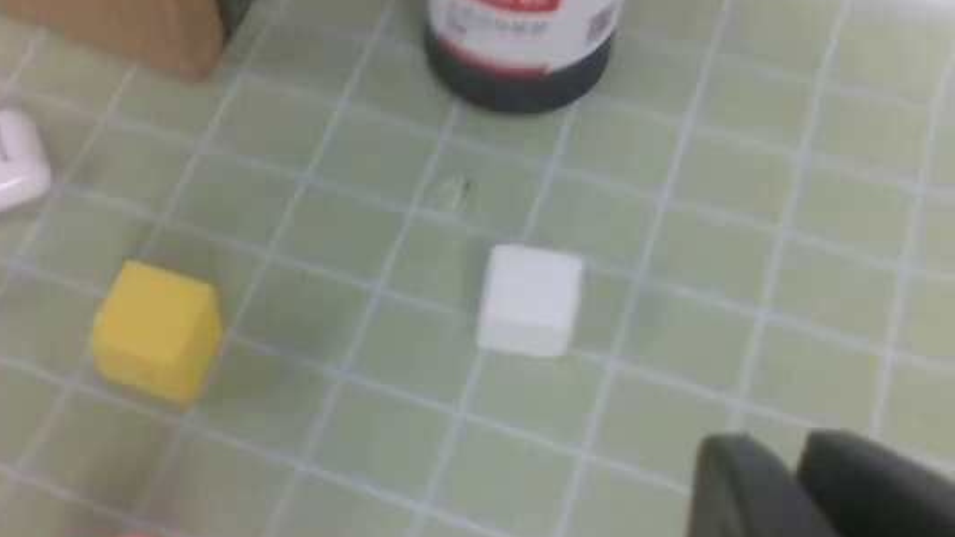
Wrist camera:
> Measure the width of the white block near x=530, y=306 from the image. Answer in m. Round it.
about 0.04 m
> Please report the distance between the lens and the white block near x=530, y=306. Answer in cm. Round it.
about 42 cm
